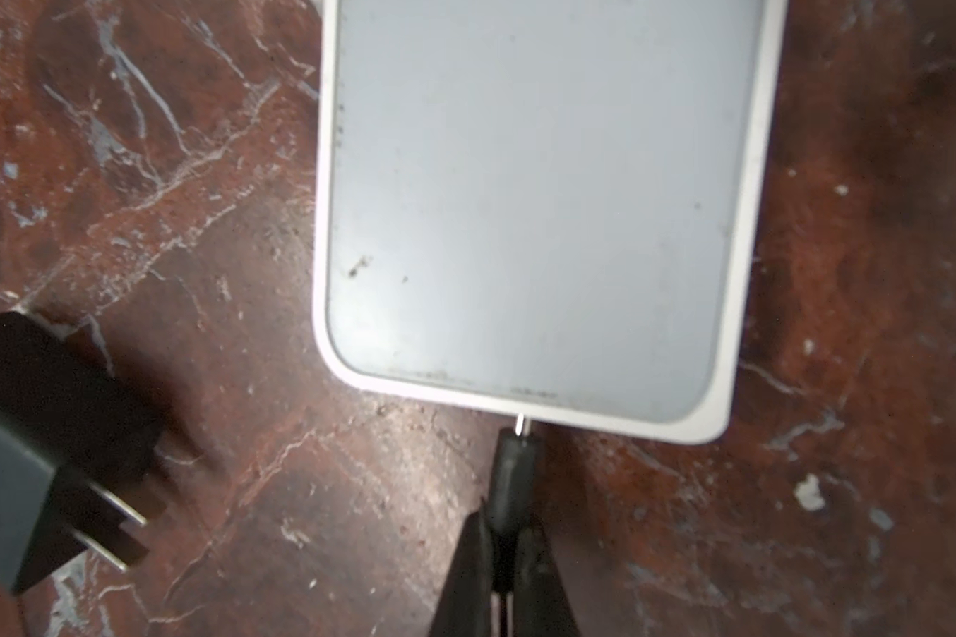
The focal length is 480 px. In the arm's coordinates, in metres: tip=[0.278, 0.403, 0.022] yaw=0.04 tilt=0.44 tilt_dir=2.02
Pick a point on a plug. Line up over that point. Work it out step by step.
Plug: at (7, 436)
Where the gripper would land: (500, 503)
Offset right in the picture: about -0.097 m
Offset up in the picture: about 0.017 m
Picture right, in the arm's axes = (cos(yaw), sin(yaw)) = (cos(0.04), sin(0.04)) = (0.999, 0.040)
Picture up, in the arm's axes = (-sin(yaw), cos(yaw)) = (-0.040, 0.999)
Move = offset right * picture right + offset up * picture up = -0.097 * (0.999, 0.040) + 0.017 * (-0.040, 0.999) = (-0.098, 0.013) m
New position = tip + move = (0.278, 0.403) + (-0.098, 0.013) = (0.180, 0.416) m
Length of the move = sqrt((-0.098)^2 + 0.013^2) = 0.099 m
Lined up already (within 0.02 m)? 0.099 >= 0.02, so no
